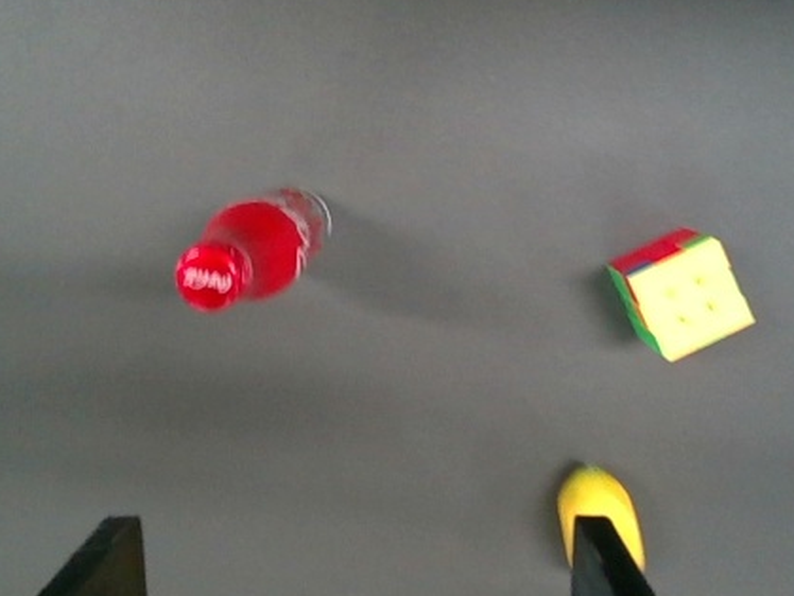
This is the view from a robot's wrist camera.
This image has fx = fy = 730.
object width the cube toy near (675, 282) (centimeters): 6.3
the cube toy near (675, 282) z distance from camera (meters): 0.428
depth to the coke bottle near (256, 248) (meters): 0.323
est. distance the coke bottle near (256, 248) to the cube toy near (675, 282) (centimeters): 25.1
